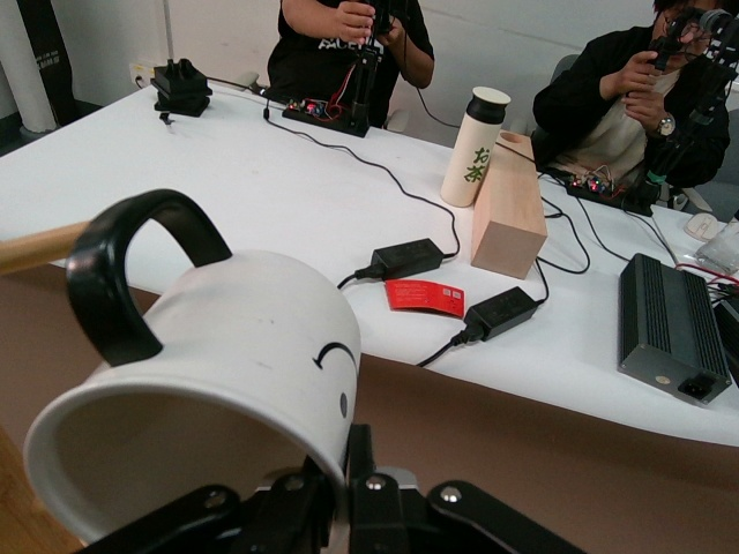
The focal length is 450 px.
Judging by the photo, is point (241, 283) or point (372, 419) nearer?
point (241, 283)

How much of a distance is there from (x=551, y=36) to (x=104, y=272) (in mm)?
1954

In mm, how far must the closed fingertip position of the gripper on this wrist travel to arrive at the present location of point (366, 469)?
37

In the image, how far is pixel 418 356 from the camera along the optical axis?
1.888 ft

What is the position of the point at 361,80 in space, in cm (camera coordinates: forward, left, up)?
(96.9, 2.4, 44.0)

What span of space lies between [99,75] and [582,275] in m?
2.238

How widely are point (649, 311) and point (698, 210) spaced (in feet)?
2.181

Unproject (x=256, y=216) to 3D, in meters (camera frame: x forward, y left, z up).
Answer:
(0.729, 0.190, 0.107)

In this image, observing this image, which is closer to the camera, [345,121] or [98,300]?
[98,300]

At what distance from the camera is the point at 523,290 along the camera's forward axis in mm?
716

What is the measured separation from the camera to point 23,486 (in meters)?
0.238

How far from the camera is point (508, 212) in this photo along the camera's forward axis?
0.712 m

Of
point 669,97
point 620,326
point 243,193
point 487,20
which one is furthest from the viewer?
point 487,20

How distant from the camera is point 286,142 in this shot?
0.938 metres

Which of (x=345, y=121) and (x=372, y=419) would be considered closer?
(x=372, y=419)

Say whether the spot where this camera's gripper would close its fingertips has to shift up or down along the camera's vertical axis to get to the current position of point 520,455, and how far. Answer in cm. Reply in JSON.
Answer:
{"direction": "down", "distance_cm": 12.7}

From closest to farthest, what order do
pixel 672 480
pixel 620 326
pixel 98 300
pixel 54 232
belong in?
pixel 98 300 < pixel 54 232 < pixel 672 480 < pixel 620 326

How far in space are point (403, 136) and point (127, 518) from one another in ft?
3.374

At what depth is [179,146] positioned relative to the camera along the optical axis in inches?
33.32

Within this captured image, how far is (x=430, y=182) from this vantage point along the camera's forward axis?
925mm

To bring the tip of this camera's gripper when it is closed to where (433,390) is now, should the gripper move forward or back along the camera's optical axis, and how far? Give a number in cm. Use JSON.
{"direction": "forward", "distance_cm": 36.4}

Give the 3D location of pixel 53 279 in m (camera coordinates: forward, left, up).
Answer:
(0.541, 0.390, 0.003)

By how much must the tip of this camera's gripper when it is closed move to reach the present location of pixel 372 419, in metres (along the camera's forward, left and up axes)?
(0.320, -0.009, -0.087)

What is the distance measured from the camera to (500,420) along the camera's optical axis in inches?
20.24

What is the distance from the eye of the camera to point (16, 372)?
0.446 metres

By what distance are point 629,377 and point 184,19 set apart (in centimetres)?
204.6

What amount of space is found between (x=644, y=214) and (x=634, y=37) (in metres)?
0.429
